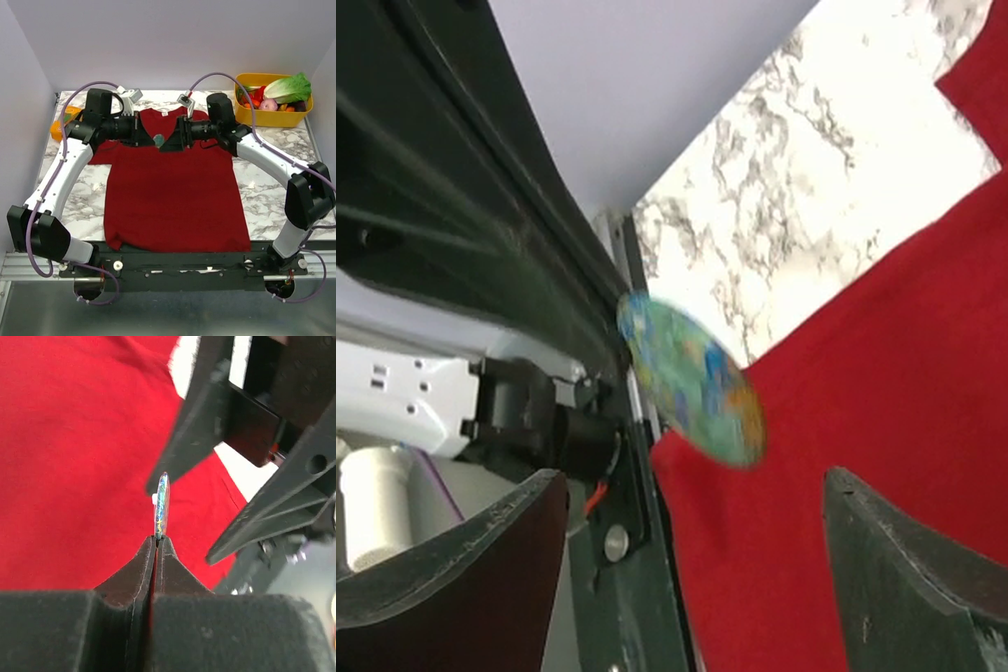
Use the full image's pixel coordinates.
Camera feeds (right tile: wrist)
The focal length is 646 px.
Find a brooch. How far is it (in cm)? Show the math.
Position in the image: (690, 379)
Edge pixels: (629, 293), (751, 463)
Size in pixels = √((751 − 629)² + (463 − 293)²) = 209 px
Actual size ≈ 4.4 cm
Distance from the camera = focal length × actual size ÷ size in pixels = 646 × 4.4 ÷ 209 = 13.6 cm
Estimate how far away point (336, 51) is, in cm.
11.1
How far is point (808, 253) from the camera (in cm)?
47.5
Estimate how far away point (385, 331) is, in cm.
77.7
